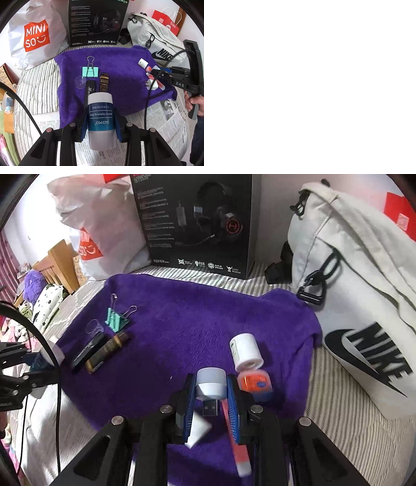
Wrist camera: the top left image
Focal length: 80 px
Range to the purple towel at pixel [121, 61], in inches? 10.6
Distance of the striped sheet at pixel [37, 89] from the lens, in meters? 0.173
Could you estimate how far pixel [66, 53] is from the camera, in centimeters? 21.2
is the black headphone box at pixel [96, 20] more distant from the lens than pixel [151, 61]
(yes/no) no
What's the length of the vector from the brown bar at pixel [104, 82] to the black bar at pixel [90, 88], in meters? 0.039
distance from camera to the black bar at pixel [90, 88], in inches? 7.1
